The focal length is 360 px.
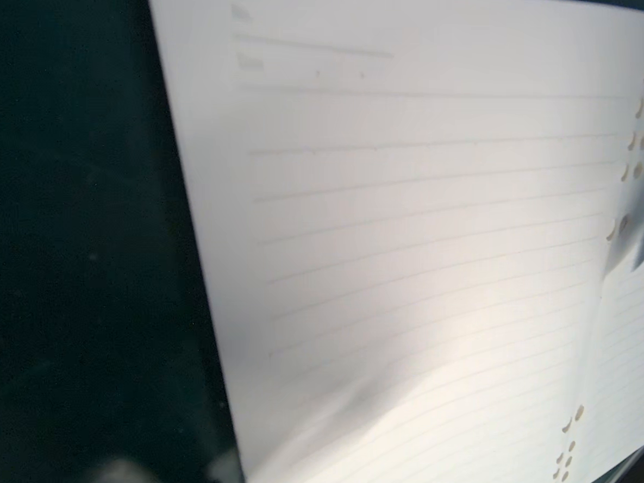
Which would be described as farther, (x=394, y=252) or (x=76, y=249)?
(x=394, y=252)

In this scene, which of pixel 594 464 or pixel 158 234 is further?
pixel 594 464

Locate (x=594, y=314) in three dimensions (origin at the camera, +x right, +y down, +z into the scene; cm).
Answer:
(11.7, 2.9, 14.2)

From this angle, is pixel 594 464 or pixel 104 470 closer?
pixel 104 470

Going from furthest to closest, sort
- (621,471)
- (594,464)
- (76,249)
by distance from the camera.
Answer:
(621,471), (594,464), (76,249)

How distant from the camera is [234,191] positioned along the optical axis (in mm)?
75

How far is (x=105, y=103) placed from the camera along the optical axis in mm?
65

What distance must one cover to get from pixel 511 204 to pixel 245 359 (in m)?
0.09

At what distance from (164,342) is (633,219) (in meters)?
0.17

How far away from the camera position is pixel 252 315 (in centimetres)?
8.2

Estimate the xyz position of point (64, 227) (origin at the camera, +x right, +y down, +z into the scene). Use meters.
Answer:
(-0.042, -0.002, 0.067)

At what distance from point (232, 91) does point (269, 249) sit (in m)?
0.03

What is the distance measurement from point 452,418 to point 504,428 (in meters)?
0.04

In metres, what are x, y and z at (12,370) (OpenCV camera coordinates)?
(-0.053, 0.022, 0.068)

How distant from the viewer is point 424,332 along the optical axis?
0.10m

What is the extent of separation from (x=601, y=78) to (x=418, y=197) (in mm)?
73

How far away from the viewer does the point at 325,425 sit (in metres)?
0.10

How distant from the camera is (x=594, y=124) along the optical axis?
0.369ft

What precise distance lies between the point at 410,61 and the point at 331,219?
37 millimetres

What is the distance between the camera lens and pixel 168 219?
72 mm

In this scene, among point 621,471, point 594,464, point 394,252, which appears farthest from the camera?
point 621,471

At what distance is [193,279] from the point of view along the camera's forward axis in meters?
0.08

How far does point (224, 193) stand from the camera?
0.245 ft
